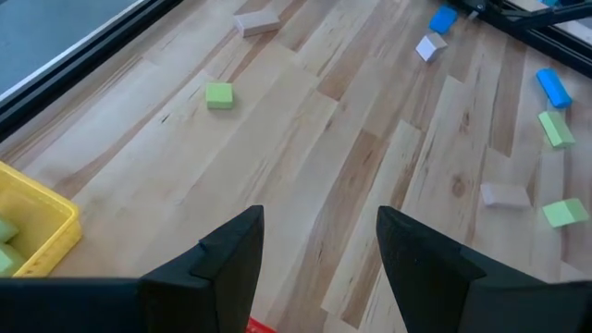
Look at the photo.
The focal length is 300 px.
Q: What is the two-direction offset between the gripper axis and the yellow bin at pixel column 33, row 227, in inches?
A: The gripper should go 10.0 in left and 3.4 in down.
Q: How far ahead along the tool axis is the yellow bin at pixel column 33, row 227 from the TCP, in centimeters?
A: 14.0 cm.
